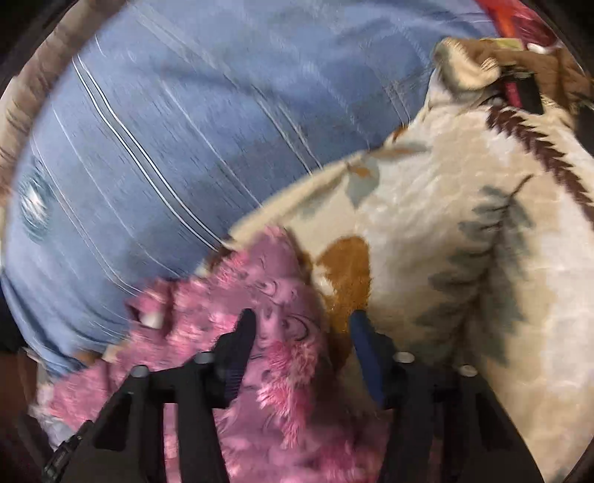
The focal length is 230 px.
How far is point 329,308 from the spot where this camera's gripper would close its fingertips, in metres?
0.025

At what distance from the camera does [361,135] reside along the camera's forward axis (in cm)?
22.5

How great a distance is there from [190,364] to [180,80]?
24.7cm

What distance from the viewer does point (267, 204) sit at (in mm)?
244

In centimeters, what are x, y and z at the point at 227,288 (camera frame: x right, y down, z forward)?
(-6.3, 3.1, 19.2)

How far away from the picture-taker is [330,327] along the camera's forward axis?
13.7cm

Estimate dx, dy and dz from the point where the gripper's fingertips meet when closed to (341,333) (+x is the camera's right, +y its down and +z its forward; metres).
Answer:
(0.024, 0.012, 0.002)

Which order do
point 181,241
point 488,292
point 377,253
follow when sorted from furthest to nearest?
point 181,241, point 377,253, point 488,292

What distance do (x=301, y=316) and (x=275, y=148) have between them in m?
0.165

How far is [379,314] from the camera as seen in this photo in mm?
124

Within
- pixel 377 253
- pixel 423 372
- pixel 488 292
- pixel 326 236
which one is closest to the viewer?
pixel 423 372

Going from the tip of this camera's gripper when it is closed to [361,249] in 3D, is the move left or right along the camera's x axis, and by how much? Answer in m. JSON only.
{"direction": "right", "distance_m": 0.042}

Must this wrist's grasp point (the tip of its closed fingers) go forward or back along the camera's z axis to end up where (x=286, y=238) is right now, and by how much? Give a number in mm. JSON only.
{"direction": "forward", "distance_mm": 69}

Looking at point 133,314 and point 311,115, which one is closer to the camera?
point 311,115

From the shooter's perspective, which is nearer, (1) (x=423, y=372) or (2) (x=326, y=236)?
(1) (x=423, y=372)

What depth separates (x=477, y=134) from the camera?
0.158 meters

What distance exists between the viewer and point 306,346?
0.406 feet

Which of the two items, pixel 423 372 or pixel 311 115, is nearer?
pixel 423 372

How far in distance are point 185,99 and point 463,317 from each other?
0.285 meters

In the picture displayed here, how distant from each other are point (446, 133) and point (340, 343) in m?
0.233

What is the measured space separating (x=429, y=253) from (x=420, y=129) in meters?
0.184

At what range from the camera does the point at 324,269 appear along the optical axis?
0.168m

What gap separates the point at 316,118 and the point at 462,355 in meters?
0.233

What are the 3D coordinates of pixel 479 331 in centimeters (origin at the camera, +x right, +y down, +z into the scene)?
(9.2, 4.0, 8.6)

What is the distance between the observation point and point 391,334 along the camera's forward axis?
0.369 feet

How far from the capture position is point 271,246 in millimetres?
193

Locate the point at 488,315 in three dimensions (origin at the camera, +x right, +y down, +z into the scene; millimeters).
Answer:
(98, 32, 87)
